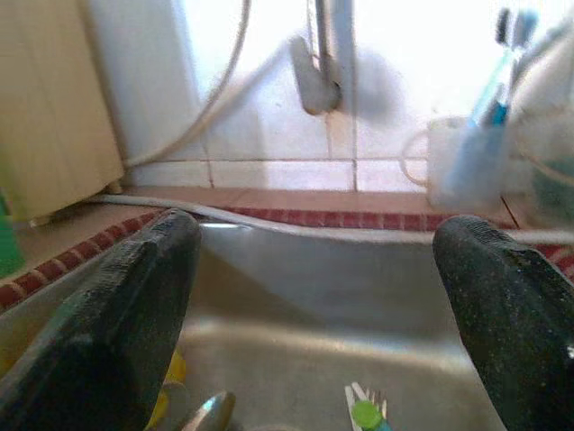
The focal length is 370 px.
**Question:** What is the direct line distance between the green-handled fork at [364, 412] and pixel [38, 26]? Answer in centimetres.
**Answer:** 47.8 centimeters

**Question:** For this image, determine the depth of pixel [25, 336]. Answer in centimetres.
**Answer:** 28.2 centimeters

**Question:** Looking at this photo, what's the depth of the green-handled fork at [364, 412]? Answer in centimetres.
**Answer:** 32.0 centimeters

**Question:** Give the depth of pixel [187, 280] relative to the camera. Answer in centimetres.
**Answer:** 9.2 centimeters

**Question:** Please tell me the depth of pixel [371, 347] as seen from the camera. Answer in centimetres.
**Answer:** 37.5 centimeters

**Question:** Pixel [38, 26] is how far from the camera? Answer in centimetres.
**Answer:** 35.6 centimeters

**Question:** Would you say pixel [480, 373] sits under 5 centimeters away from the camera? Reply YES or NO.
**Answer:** NO

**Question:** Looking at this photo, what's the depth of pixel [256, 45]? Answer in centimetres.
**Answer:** 38.6 centimeters

